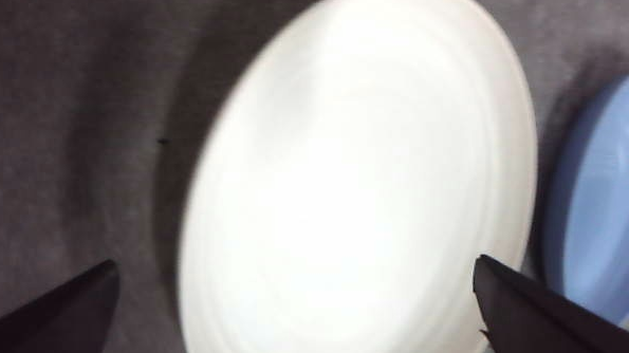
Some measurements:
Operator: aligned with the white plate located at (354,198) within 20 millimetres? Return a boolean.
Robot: False
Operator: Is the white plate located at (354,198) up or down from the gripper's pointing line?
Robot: Down
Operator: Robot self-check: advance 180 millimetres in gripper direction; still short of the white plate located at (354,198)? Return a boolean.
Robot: False
